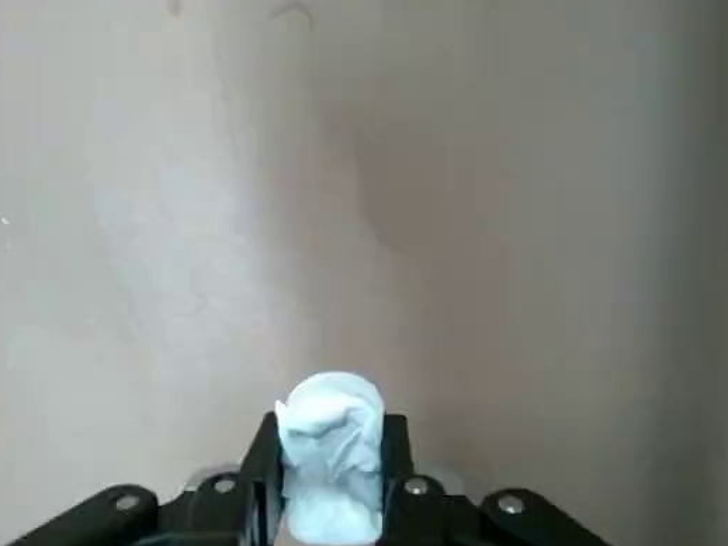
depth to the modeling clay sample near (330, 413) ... 14.2 centimeters.
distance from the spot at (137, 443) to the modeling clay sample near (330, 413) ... 17.2 centimeters.
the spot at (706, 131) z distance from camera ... 22.3 centimeters.
